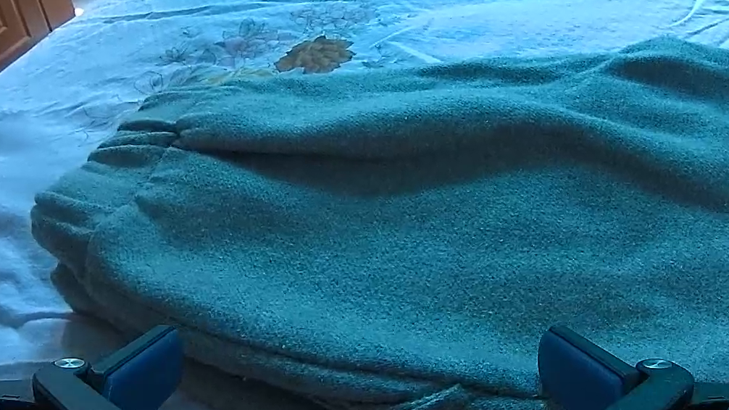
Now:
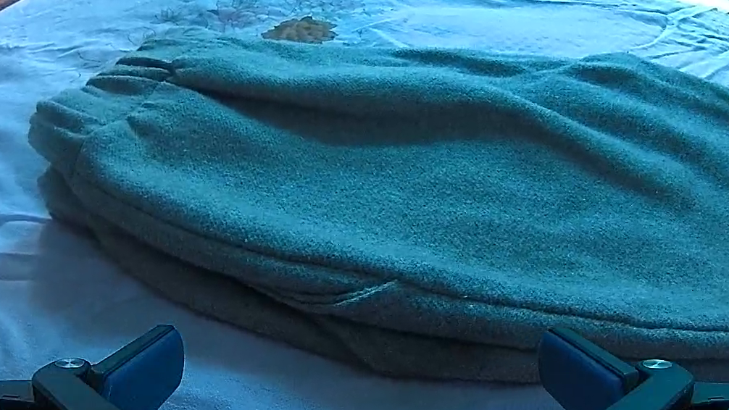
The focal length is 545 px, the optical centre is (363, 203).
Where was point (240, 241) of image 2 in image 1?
[275, 345]
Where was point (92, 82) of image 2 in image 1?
[94, 156]
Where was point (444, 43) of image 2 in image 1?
[471, 49]
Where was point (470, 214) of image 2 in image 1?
[529, 266]
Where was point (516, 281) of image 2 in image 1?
hidden
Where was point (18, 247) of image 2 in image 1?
[41, 352]
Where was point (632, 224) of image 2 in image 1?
[706, 249]
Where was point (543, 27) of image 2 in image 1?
[571, 14]
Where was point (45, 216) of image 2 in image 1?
[66, 310]
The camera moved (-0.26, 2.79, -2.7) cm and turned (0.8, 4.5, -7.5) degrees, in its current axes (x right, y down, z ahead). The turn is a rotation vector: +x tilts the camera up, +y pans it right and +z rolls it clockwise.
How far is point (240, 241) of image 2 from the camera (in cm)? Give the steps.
In image 1: (275, 345)
Lens distortion: small
Corrected for the turn = (275, 345) rotated by (-0.8, -4.5, 7.5) degrees = (211, 340)
Disparity in y = 340 - 241 = 99 px
Pixels from centre = 340 - 203 = 137 px
Depth = (focal length * move down - pixels from centre * move ahead) / disparity = (545 * 2.79 - 137 * (-2.7)) / 99 = (1520.55 - (-369.9)) / 99 = 1890.45 / 99 = 19.1 cm
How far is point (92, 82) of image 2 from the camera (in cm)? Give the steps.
In image 1: (94, 156)
Lens distortion: too large to triangulate
Estimated depth ~ 26.7 cm
